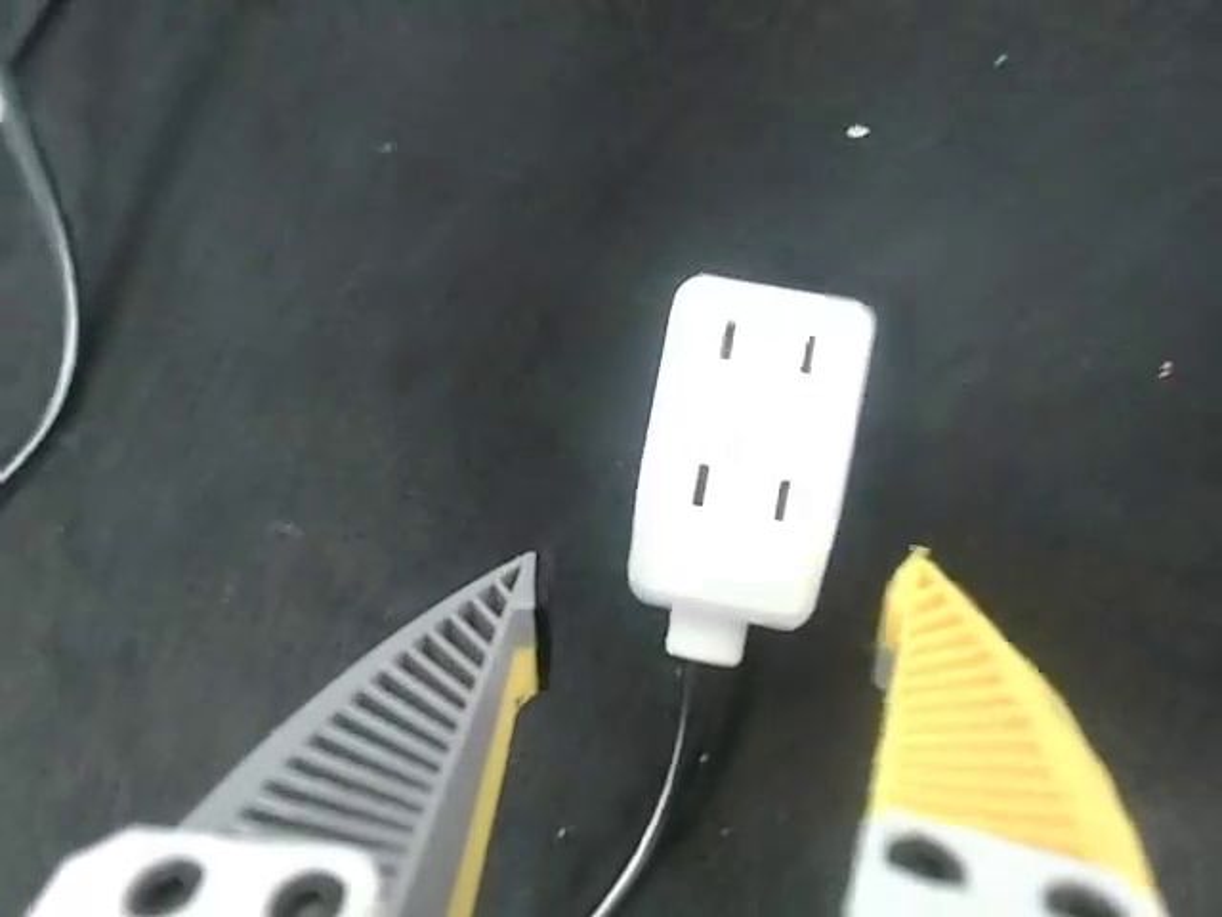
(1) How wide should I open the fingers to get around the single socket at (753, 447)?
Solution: 3 cm
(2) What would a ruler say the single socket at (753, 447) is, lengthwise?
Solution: 5 cm
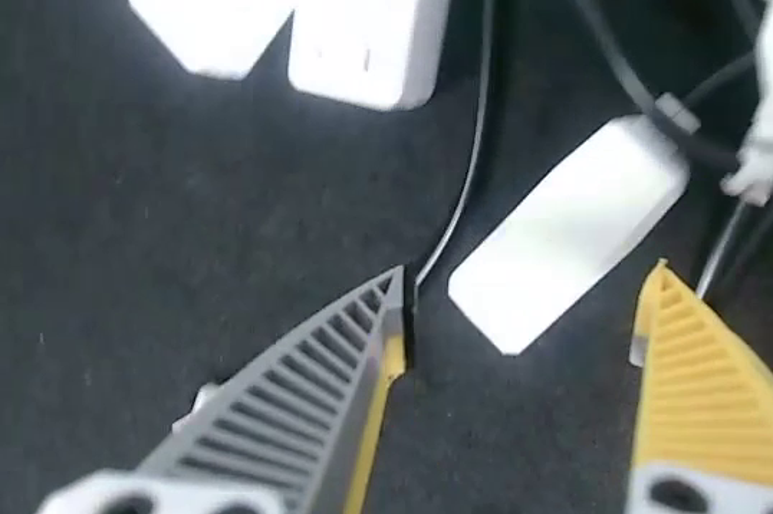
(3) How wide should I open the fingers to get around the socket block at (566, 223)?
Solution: 2 cm
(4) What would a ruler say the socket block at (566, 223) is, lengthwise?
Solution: 5 cm
